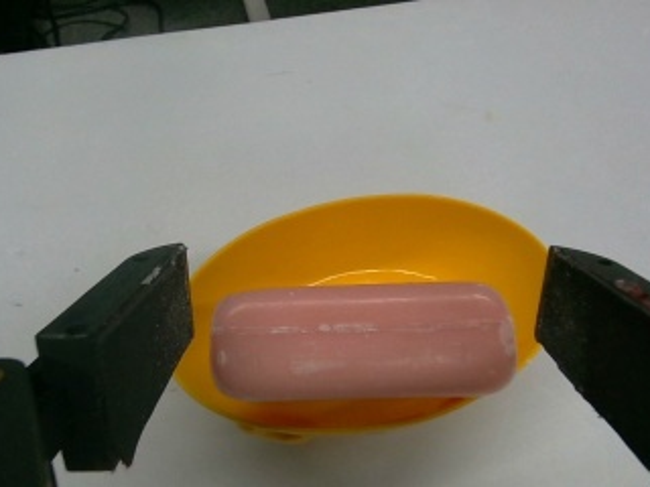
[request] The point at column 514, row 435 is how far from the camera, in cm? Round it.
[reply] 17 centimetres
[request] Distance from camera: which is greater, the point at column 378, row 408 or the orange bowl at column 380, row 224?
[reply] the orange bowl at column 380, row 224
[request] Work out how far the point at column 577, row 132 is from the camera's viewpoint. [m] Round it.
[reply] 0.26 metres
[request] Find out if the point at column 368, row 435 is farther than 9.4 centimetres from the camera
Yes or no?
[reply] yes
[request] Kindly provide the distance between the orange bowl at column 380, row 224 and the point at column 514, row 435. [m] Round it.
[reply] 0.10 metres
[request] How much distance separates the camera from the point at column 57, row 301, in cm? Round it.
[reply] 19 centimetres
